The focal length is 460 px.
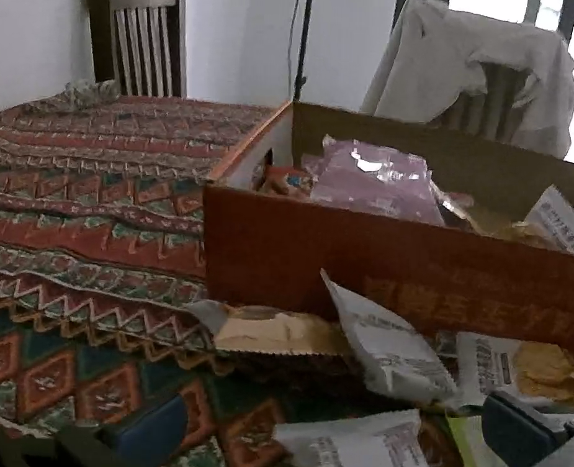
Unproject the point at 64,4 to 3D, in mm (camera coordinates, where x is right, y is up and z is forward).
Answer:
(-403, 414, 687)

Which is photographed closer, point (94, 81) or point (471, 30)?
point (94, 81)

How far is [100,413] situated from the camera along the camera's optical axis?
0.185m

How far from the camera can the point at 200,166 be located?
0.444 meters

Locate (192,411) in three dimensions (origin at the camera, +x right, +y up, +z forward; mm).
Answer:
(-43, -77, 192)

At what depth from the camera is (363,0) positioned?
5.634 feet

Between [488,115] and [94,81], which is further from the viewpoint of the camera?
[488,115]

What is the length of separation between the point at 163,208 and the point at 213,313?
154mm

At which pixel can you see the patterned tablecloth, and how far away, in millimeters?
(48, 240), 308 millimeters

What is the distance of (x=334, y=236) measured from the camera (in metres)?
0.228

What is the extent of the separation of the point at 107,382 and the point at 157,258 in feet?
0.362

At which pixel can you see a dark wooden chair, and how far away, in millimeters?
(139,33), 921 millimeters

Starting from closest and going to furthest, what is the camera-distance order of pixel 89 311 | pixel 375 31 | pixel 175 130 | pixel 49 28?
pixel 89 311, pixel 175 130, pixel 49 28, pixel 375 31

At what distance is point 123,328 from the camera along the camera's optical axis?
0.235 meters

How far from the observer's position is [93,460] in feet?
0.243

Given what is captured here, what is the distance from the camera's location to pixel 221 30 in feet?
4.980

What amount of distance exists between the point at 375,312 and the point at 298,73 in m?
1.630

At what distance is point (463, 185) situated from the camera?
427 mm

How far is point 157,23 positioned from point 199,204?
842 mm
